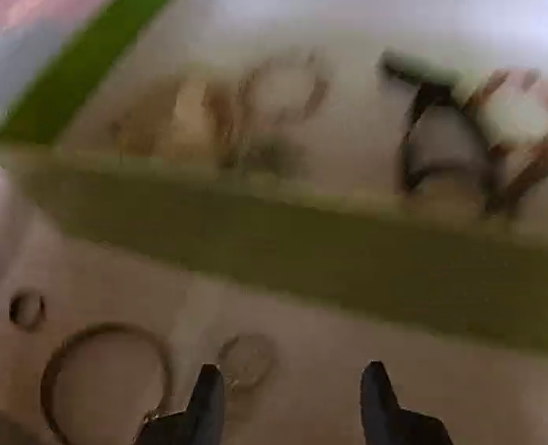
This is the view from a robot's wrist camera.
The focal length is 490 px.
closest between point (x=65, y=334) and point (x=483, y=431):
Point (x=483, y=431).
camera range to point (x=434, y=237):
4.7in.
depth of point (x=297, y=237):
5.8in.
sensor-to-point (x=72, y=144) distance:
9.2in.
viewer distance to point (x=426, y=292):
5.8in.
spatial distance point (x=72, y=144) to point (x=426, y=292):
7.3in.
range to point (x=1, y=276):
9.2in.
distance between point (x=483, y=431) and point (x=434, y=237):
3.1in.
